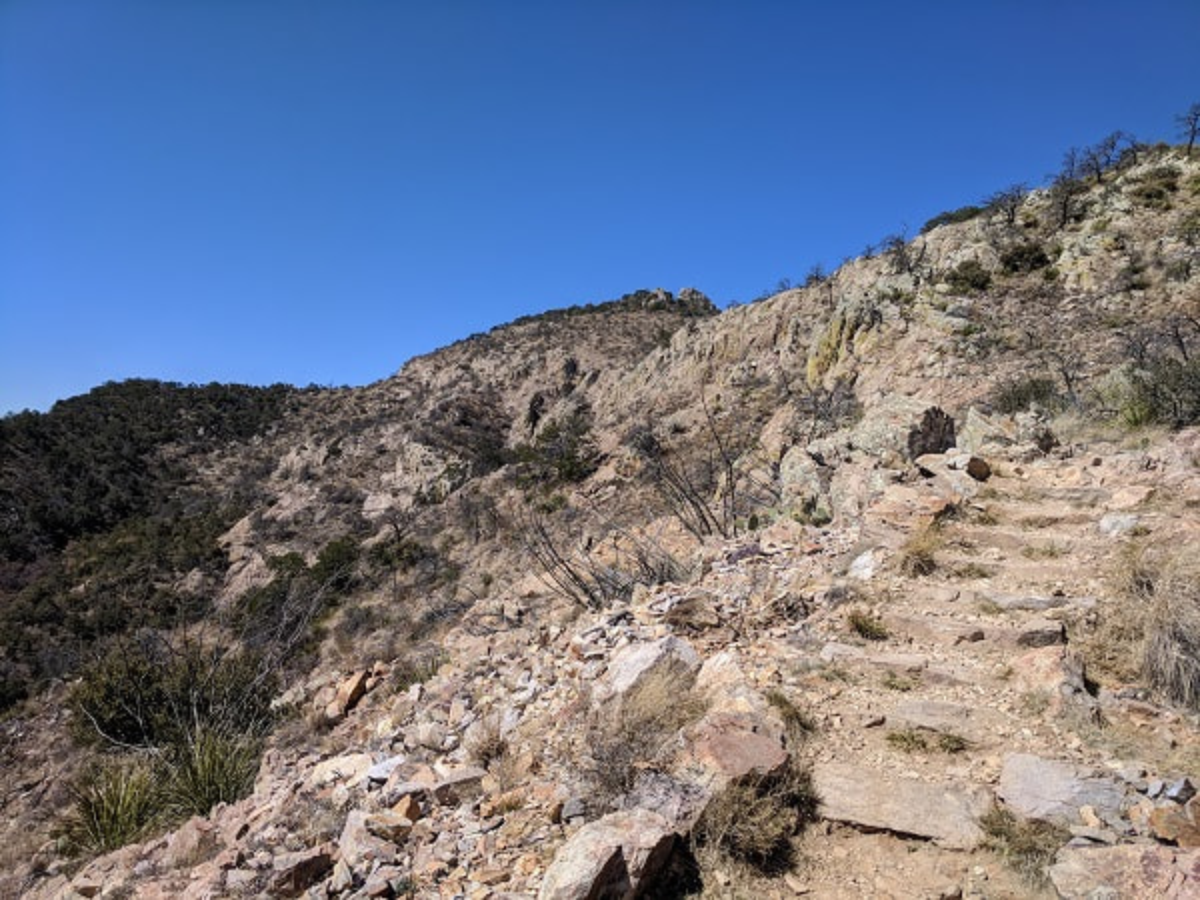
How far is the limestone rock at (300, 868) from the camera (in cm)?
341.6
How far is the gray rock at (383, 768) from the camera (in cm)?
432.8
